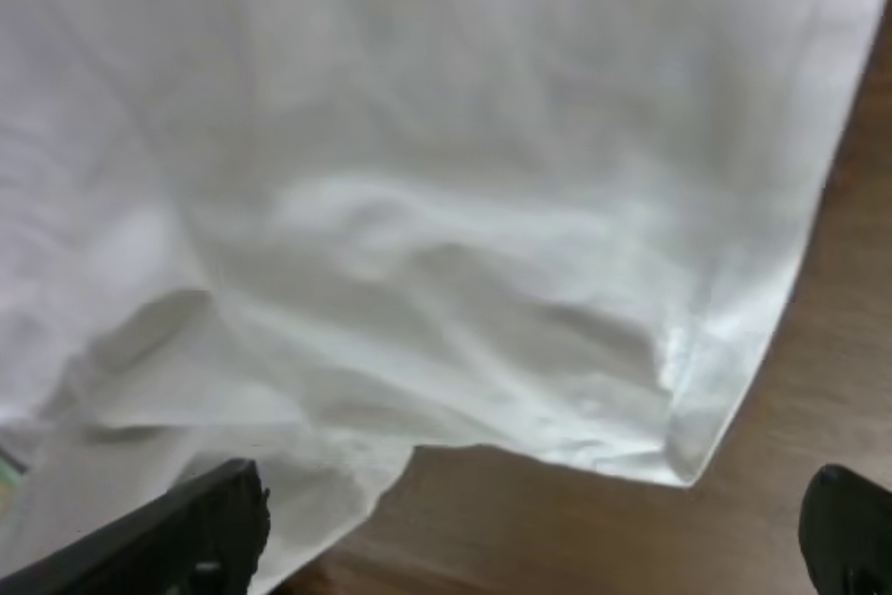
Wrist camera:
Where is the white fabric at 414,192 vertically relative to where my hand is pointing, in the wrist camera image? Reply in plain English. Offset is 3.1 cm up.
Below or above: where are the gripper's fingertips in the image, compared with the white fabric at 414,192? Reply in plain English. The gripper's fingertips appear below the white fabric at 414,192 in the image.
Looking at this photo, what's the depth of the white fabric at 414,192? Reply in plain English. About 14.4 cm from the camera.
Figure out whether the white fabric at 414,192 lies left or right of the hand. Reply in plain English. Left, that's it.
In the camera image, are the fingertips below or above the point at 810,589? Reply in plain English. In the camera image, the fingertips are above the point at 810,589.
